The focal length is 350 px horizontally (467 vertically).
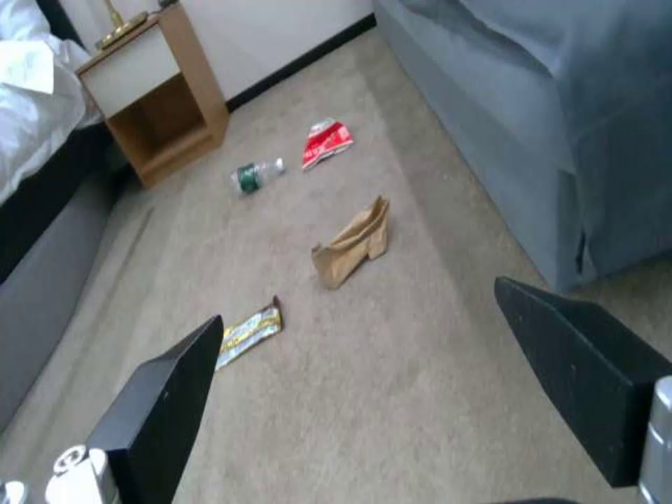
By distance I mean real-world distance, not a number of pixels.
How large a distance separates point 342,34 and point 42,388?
5.045 ft

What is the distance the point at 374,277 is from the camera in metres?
0.663

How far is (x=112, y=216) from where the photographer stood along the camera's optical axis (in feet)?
5.098

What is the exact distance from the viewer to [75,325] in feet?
3.491

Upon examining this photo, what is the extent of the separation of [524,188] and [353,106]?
0.808 m

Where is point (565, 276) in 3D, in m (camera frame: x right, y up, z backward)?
(0.301, -0.028, -0.447)

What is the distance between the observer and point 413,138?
2.983 ft

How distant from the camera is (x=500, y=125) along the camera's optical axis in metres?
0.495

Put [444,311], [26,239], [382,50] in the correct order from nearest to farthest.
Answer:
1. [444,311]
2. [26,239]
3. [382,50]

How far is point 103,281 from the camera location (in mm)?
1170

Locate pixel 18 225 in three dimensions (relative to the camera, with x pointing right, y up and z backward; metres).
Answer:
(-0.970, 0.053, -1.047)

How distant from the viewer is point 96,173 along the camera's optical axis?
1576 mm

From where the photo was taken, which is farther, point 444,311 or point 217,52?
point 217,52

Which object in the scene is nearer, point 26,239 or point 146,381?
point 146,381

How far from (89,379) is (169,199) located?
66.4 centimetres

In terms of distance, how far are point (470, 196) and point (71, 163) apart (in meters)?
1.438

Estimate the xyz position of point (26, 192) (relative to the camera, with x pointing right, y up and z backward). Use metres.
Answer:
(-0.992, 0.136, -1.097)

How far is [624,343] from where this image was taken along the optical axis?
83mm

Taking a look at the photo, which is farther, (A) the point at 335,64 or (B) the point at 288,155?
(A) the point at 335,64

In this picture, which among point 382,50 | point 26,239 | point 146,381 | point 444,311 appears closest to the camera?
point 146,381

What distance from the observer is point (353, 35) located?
5.500 feet

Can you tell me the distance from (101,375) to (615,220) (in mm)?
1024

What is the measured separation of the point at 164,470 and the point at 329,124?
3.344 feet
